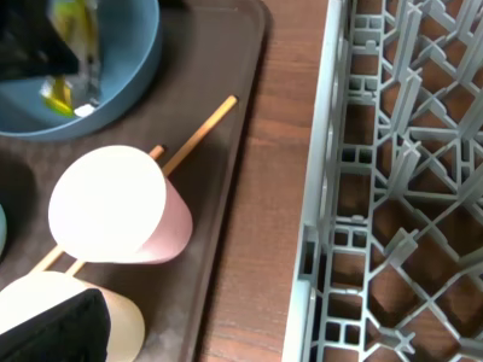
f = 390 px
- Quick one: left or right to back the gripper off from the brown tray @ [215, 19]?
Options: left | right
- right
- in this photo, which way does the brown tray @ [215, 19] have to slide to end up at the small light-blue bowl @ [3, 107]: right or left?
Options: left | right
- left
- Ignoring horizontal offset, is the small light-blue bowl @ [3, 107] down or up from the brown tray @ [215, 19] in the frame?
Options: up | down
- down
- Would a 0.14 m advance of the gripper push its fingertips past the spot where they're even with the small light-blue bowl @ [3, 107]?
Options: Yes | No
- No
